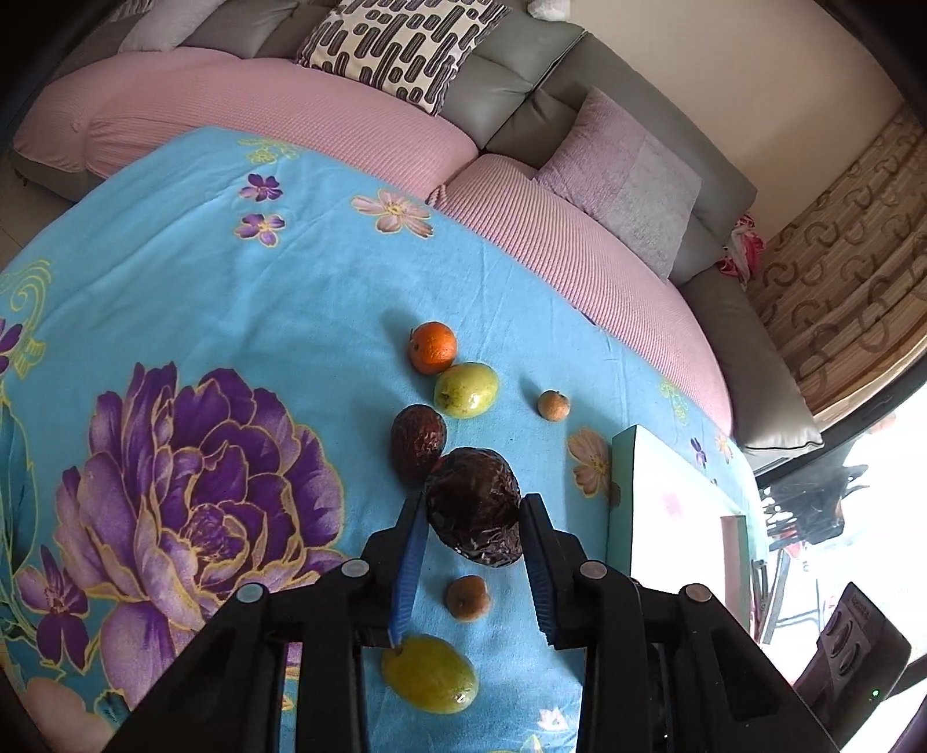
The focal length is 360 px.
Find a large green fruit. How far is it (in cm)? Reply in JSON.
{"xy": [468, 388], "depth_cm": 22.0}
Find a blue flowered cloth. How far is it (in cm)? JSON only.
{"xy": [207, 377], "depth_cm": 15.4}
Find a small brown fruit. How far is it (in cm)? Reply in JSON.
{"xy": [468, 599], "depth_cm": 16.5}
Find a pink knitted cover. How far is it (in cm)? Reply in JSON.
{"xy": [493, 197], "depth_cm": 46.9}
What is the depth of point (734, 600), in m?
0.32
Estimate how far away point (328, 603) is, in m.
0.06
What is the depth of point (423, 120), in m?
0.53
